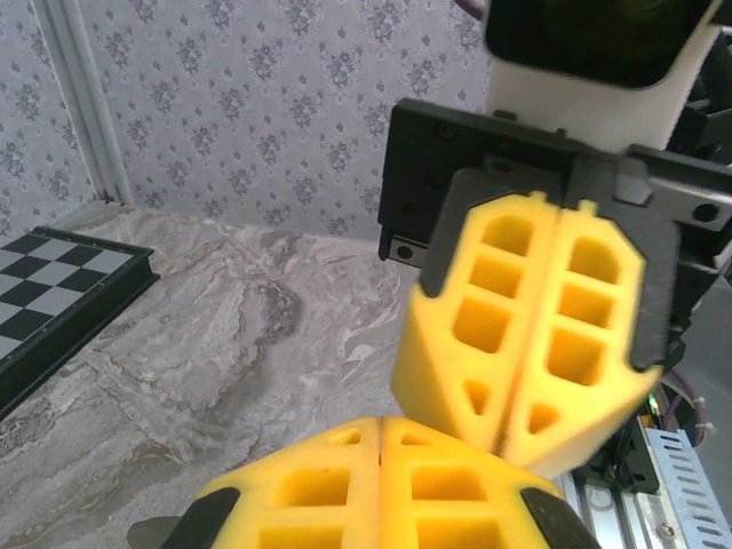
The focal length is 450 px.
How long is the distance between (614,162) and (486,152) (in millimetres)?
32

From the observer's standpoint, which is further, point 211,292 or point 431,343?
point 211,292

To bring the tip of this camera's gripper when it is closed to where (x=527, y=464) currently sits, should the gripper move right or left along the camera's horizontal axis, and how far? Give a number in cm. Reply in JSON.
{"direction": "right", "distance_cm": 2.6}

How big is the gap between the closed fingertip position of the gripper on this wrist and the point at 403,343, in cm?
2.2

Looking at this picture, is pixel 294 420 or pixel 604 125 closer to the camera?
pixel 604 125

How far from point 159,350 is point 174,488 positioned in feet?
0.550

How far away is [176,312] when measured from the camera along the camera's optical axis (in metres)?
0.534

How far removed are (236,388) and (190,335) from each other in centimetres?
9.9

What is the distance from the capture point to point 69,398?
1.399ft

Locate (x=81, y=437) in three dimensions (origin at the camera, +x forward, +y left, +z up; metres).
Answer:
(0.395, 0.258, -0.144)

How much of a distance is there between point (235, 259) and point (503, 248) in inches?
22.52

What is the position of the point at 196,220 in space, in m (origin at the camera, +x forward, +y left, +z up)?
(0.717, 0.281, 0.088)

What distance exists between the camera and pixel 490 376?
8.5cm

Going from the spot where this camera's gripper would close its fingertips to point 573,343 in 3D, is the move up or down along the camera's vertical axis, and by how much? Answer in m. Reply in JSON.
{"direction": "up", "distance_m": 0.021}

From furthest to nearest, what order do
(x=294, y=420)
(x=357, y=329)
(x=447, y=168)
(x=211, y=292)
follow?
(x=211, y=292) > (x=357, y=329) > (x=294, y=420) > (x=447, y=168)

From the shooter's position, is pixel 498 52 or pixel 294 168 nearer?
pixel 498 52

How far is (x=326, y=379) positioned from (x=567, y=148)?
0.388 meters

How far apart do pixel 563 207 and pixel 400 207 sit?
0.055m

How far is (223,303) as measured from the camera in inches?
21.76

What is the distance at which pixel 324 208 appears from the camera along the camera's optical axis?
0.767 metres

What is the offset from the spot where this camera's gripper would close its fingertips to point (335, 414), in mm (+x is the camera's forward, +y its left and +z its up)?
(338, 36, -99)

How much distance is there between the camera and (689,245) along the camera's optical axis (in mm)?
129

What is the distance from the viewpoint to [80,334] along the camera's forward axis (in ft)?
1.569

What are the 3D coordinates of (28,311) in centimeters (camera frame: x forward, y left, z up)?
(46.4, 35.9, -3.8)

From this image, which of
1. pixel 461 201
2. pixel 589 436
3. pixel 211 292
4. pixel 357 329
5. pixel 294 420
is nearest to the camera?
pixel 589 436

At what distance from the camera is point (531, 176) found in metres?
0.113

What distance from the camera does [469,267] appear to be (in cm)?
9.7
